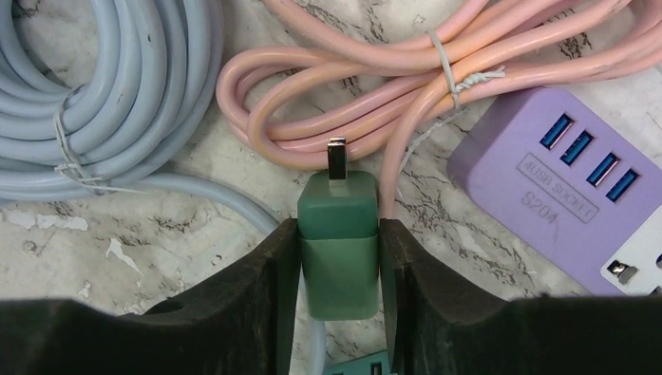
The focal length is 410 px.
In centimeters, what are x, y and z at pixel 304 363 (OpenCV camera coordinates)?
(-1.2, 8.2, 19.5)

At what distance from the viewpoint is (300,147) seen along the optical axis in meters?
0.161

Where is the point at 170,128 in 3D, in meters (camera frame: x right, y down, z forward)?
(-0.056, -0.021, 0.147)

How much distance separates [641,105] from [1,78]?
0.239 m

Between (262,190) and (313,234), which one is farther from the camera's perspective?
(262,190)

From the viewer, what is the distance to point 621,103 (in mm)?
156

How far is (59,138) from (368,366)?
148 mm

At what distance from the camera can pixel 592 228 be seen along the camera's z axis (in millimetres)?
139

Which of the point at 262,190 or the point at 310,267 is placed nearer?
the point at 310,267

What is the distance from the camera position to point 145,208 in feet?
0.600

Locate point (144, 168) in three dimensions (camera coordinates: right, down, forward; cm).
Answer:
(-6.9, -0.7, 15.8)

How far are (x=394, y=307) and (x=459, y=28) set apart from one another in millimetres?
99

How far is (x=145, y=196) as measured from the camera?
0.596 feet

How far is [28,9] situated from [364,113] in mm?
138

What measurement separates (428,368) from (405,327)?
0.027 m

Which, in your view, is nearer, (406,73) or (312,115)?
(406,73)

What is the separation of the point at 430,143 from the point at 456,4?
0.055 metres

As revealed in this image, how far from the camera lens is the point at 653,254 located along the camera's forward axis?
13.9 cm

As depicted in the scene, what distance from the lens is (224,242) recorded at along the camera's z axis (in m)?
0.184

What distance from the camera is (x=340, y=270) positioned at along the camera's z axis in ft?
0.457

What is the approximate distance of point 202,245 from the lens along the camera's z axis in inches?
7.28
